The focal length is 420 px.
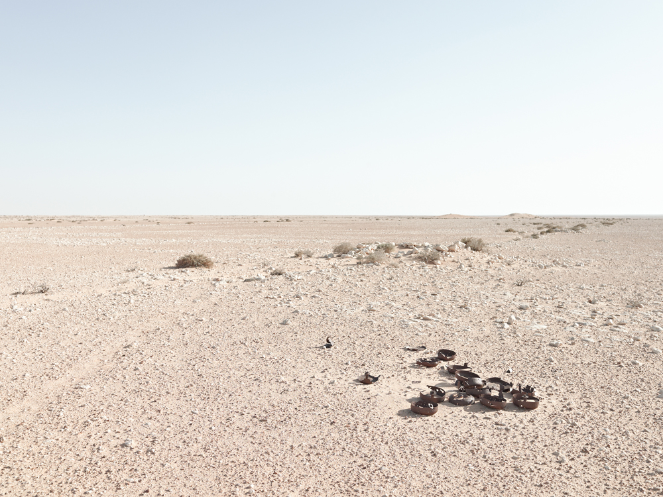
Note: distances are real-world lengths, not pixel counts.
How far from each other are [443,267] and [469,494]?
1237 centimetres

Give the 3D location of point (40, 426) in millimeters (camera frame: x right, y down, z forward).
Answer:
(-3341, 2041, 4785)

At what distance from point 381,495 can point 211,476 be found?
5.26 feet

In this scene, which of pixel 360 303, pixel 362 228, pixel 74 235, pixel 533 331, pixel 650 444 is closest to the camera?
pixel 650 444

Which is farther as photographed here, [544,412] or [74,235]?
[74,235]

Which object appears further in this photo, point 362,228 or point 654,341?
point 362,228

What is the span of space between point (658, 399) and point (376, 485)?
418 cm

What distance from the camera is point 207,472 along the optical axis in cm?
402

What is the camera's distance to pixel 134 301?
10.5m

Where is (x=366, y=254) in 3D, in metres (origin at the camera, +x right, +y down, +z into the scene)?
(1.51, 0.24, 18.09)

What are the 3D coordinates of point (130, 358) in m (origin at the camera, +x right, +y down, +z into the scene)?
(-3.32, 1.81, 6.90)

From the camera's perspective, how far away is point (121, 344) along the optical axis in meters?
7.57

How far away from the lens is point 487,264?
1686cm

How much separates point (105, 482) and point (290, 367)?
10.1 ft

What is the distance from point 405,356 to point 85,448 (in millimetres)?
4651

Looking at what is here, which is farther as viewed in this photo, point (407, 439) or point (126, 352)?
point (126, 352)

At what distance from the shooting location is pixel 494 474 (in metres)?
4.00

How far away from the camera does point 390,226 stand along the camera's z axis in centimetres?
6169

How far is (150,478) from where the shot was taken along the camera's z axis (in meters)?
3.93

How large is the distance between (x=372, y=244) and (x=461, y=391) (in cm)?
1668

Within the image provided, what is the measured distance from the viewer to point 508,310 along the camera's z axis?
9984 mm

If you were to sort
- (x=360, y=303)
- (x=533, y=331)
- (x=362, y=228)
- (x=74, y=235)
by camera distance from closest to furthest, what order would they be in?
(x=533, y=331) → (x=360, y=303) → (x=74, y=235) → (x=362, y=228)

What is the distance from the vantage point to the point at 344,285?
41.8 ft
